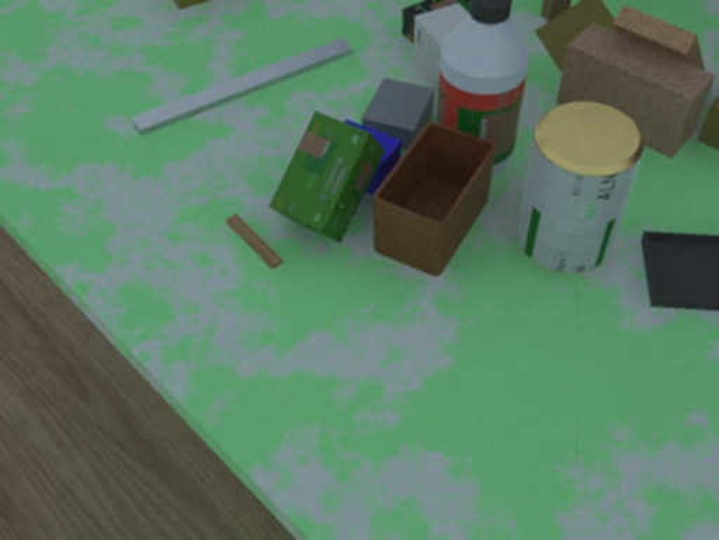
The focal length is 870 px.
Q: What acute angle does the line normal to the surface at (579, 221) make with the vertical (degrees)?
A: ~90 deg
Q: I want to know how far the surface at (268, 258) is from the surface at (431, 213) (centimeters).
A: ~13.5 centimetres
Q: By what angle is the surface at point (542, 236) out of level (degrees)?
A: ~90 deg
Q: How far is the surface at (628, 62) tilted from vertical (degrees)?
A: ~89 deg
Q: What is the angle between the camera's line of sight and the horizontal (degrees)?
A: ~51 deg
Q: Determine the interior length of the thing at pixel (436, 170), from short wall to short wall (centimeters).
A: ~9.1 centimetres
